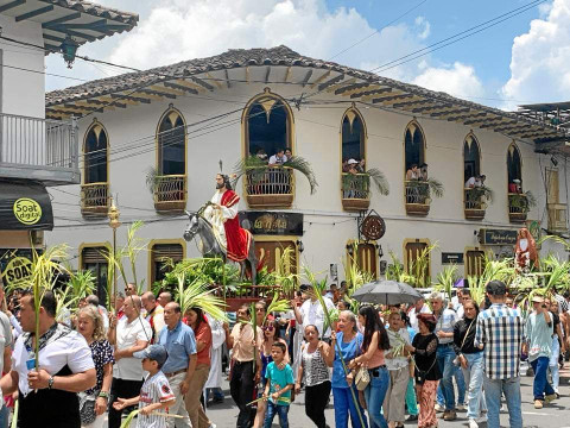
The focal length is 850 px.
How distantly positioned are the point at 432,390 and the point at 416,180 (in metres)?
17.4

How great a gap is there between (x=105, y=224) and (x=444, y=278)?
13258mm

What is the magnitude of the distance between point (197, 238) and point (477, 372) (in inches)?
544

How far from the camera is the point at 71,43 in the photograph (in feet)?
63.9

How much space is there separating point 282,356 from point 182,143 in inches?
631

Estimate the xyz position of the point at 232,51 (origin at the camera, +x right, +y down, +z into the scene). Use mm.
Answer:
(-1551, -4759, 24998)

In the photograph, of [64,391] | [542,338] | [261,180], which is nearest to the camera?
[64,391]

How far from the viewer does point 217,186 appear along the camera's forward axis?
60.8 feet

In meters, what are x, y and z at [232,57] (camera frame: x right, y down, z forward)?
(-1.47, -4.34, 23.69)

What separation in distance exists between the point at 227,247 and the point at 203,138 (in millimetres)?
6421

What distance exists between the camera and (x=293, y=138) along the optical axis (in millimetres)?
23703

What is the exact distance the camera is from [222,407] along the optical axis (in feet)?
43.0

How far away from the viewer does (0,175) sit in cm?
1704

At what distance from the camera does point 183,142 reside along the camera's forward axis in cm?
2478

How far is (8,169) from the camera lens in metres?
17.2

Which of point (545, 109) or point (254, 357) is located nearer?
point (254, 357)

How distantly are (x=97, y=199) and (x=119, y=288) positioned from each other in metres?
3.04

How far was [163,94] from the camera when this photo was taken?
80.4ft

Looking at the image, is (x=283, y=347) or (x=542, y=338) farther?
(x=542, y=338)

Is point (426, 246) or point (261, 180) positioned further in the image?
point (426, 246)

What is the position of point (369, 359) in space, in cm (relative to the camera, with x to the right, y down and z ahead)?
(90, 153, 899)

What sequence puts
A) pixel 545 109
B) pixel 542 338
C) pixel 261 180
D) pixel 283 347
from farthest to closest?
pixel 545 109 → pixel 261 180 → pixel 542 338 → pixel 283 347

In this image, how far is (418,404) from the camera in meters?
11.1
